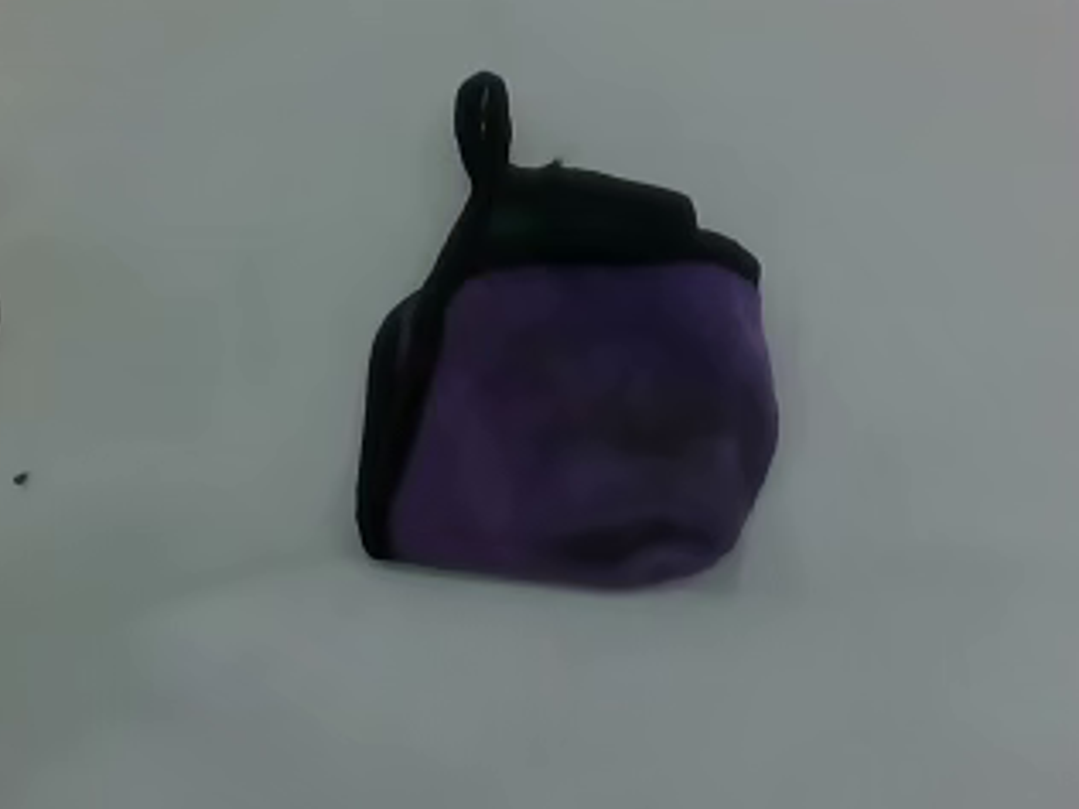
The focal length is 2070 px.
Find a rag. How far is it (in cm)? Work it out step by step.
Location: (585, 414)
Opposite edges: (396, 303), (778, 432)
Apparent size = √((778 − 396)² + (432 − 303)²) = 403 px
Real size ≈ 11.5 cm
Depth = focal length × real size / apparent size = 2070 × 11.5 / 403 = 59.1 cm
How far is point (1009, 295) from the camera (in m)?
0.59
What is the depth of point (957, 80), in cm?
63.4
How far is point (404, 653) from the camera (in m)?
0.55
